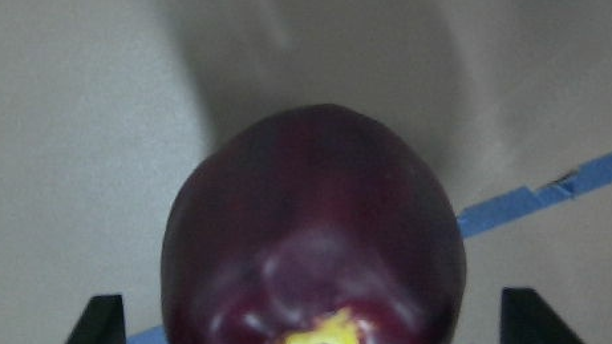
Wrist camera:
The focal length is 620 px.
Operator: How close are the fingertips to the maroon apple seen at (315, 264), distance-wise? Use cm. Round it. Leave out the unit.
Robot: 4
